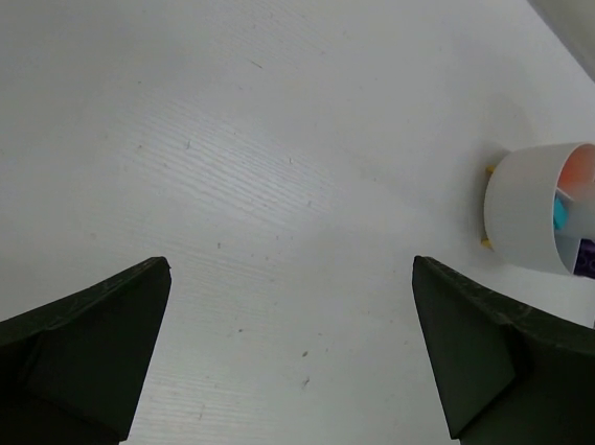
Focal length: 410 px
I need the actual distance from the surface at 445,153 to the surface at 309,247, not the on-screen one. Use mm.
203mm
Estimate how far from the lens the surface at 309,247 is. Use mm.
365mm
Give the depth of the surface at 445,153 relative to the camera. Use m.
0.451m
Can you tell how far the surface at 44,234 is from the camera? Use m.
0.261m
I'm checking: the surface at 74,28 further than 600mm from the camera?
no
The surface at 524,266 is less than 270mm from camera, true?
no
